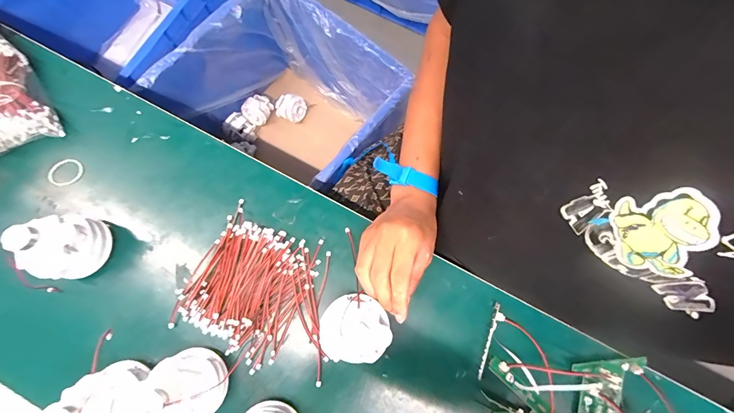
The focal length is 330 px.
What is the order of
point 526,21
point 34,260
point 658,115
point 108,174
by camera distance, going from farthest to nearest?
point 108,174 > point 34,260 > point 526,21 > point 658,115

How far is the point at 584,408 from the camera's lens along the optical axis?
0.354 meters

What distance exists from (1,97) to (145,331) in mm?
329

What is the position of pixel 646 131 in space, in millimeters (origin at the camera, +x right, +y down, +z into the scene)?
(134, -36, 157)

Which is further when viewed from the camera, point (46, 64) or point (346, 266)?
point (46, 64)

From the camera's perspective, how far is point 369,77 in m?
0.704

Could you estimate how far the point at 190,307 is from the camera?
35.9 centimetres

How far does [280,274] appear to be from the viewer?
0.372m

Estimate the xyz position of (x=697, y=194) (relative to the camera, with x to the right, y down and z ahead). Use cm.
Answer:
(14.8, -0.5, 14.7)

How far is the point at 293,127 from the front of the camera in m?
0.935

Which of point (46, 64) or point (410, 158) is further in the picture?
point (46, 64)

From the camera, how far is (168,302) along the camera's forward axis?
0.378 metres

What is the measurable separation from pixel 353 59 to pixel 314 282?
1.679ft

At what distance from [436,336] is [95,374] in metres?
0.350

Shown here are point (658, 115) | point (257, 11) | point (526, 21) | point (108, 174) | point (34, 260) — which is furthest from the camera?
point (257, 11)

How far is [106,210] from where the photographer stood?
40.0 centimetres

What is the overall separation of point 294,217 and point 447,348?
235 millimetres

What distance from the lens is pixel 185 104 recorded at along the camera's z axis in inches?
28.25

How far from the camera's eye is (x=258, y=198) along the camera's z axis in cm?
40.6

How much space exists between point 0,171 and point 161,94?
31.9cm

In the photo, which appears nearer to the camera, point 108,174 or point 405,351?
point 405,351

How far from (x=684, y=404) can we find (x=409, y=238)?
366 millimetres

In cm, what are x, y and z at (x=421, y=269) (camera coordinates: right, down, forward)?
(5.8, 6.6, 34.6)
